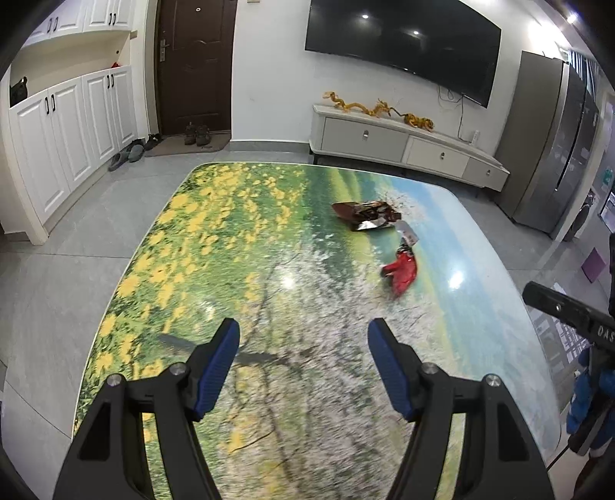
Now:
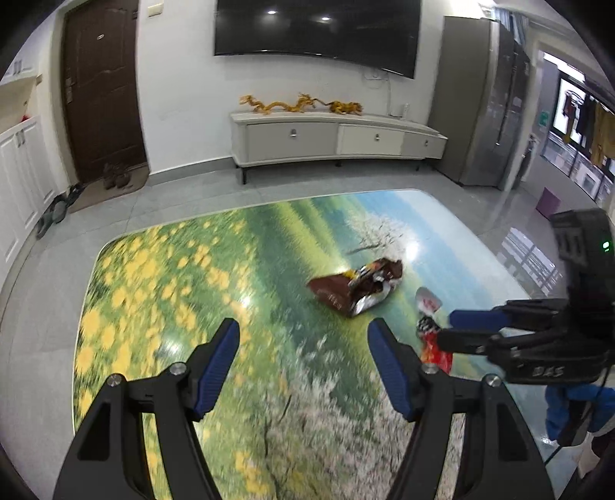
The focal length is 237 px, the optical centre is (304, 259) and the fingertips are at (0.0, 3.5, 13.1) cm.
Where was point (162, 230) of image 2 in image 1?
[236, 166]
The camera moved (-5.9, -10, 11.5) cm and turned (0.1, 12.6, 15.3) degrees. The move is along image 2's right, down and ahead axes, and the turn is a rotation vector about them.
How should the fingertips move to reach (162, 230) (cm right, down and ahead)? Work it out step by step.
In image 1: (236, 166)
Lens distortion: too large to triangulate
Depth by eye ~ 28.5 cm
Right of the camera ~ -19.7 cm
Down from the camera ~ -4.0 cm
From the fingertips = (right, down, depth) - fingertips = (-19.7, -4.0, 28.5) - (0.0, 3.5, 13.1) = (-19.7, -7.5, 15.4) cm
If I closed now, would that point be between the fingertips? no
